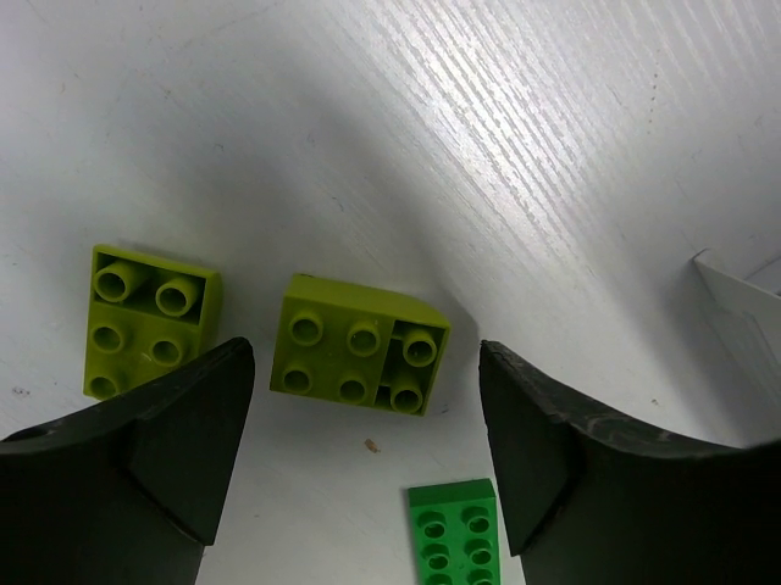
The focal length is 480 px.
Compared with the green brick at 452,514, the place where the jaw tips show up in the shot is higher.
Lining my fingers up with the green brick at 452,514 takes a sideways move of 1.2 in to the right.
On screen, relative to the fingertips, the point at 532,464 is lower.
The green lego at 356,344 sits 0.7 in from the gripper's fingertips.
